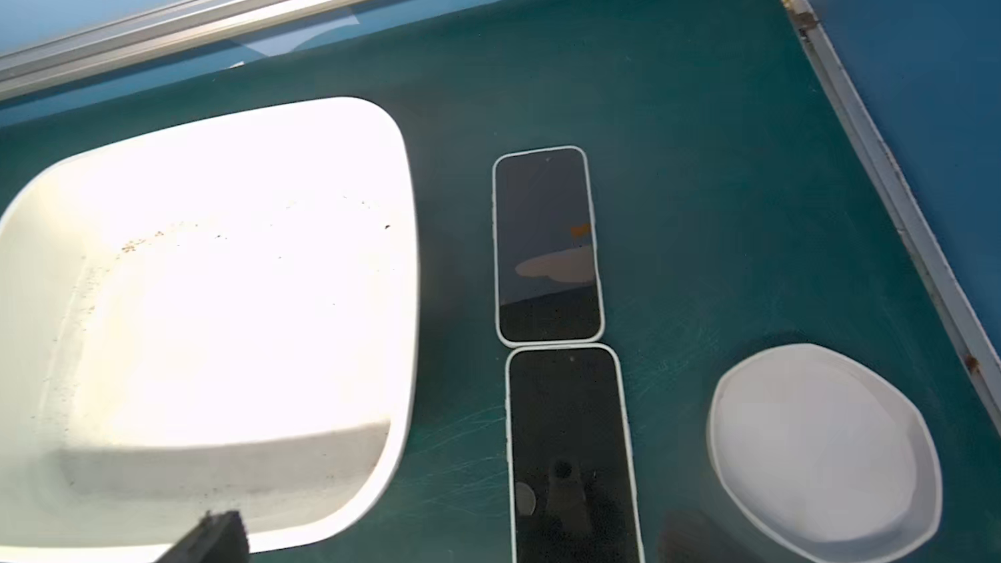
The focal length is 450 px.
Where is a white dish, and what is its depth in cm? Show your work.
Location: (821, 460)
Endpoints: (770, 536), (883, 378)
Span in the image = sqrt((883 - 770)**2 + (536 - 378)**2) = 194 px
Actual span ~ 11.1 cm
Distance from the camera = focal length * actual span / span in the image = 450 * 11.1 / 194 = 25.7 cm
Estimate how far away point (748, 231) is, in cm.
32.0
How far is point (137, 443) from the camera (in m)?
0.355
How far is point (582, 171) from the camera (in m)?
0.362
